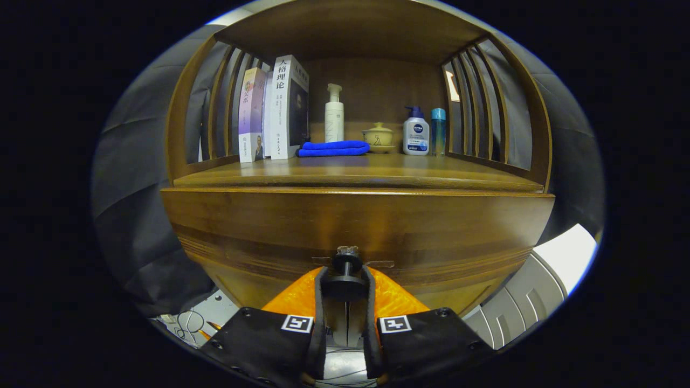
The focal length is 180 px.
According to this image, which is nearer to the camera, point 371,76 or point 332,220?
point 332,220

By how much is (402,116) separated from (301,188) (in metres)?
0.42

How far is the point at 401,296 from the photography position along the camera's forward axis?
0.09 meters

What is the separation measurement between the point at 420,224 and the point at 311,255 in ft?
0.35

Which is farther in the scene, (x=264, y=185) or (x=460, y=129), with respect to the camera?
(x=460, y=129)

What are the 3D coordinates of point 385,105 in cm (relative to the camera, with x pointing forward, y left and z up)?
(41.2, -9.9, 30.2)

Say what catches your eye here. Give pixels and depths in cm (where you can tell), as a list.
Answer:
- dark knob (346, 263): 14.3 cm
- drawer (355, 231): 15.1 cm
- countertop (355, 171)

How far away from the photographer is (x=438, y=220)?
5.58 inches

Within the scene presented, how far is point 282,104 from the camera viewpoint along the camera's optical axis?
26.0 centimetres

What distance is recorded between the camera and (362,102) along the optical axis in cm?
41.2

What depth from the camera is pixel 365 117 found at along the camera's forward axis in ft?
1.41

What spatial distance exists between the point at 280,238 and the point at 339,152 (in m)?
0.22

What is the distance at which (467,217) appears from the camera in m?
0.14

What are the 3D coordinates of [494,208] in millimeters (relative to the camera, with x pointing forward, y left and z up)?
(132, -145, -8)

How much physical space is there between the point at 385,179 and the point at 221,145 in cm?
33.3

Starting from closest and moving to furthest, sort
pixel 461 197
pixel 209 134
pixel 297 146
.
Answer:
pixel 461 197
pixel 209 134
pixel 297 146

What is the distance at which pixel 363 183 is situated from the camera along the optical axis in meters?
0.15

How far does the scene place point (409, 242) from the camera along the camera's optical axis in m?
0.15
